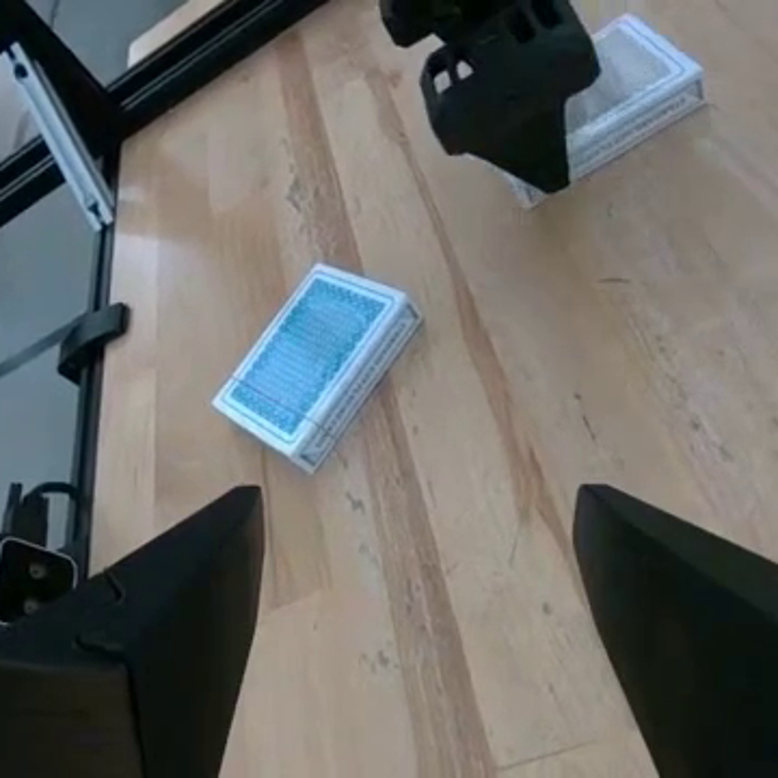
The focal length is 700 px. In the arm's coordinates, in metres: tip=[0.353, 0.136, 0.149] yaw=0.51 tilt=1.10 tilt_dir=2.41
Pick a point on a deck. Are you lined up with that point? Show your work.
Deck: at (640, 87)
Where the gripper would land if it went straight down: (646, 699)
Offset right in the picture ≈ 0.064 m
Offset up in the picture ≈ 0.245 m
Picture right, in the arm's axes = (cos(yaw), sin(yaw)) = (cos(0.51), sin(0.51)) = (0.873, 0.488)
Picture up, in the arm's axes = (-sin(yaw), cos(yaw)) = (-0.488, 0.873)
Move = offset right * picture right + offset up * picture up = 0.064 * (0.873, 0.488) + 0.245 * (-0.488, 0.873) = (-0.064, 0.245) m
Target = tip + move = (0.353, 0.136) + (-0.064, 0.245) = (0.289, 0.381) m
Length of the move = sqrt((-0.064)^2 + 0.245^2) = 0.253 m
Lined up (within 0.02 m)? 0.253 >= 0.02, so no
